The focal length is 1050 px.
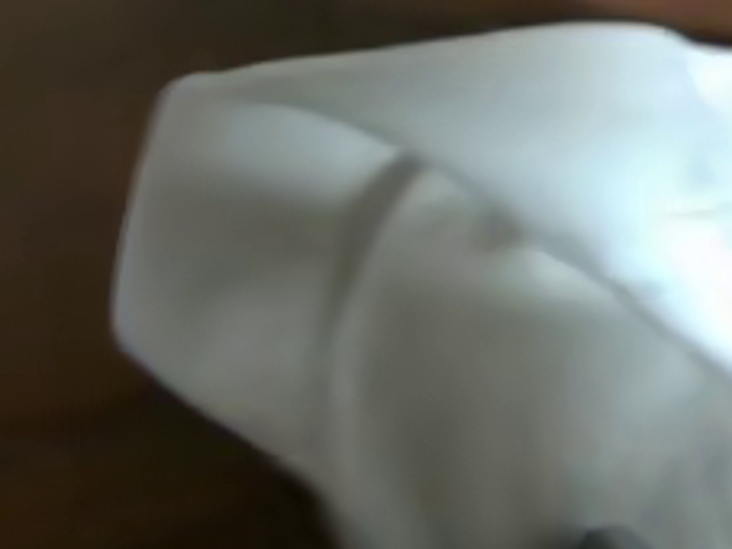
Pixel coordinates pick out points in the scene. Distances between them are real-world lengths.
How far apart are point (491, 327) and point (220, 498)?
1.22 inches

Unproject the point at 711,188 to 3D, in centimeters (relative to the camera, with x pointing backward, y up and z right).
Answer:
(-10.7, 0.9, 3.6)

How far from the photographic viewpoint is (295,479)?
102 millimetres

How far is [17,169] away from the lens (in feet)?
0.381

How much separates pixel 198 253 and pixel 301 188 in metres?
0.012

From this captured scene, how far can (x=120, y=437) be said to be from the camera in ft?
0.353

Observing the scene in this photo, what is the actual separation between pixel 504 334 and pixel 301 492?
25 millimetres

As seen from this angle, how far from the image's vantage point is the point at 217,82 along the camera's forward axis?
11.5 centimetres

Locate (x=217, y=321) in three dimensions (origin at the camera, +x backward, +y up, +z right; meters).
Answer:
(-0.106, -0.004, -0.014)

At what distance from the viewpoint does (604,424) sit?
3.96 inches

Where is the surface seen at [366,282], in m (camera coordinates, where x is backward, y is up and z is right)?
(-0.105, -0.001, 0.000)

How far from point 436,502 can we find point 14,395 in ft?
0.145

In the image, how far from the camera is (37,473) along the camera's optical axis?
108 millimetres

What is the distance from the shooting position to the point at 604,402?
0.331ft

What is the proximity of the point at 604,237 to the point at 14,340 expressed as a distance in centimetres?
6.1

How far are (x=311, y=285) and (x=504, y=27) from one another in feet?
0.127

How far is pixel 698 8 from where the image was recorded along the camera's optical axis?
4.70 inches

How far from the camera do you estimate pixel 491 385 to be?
101 millimetres
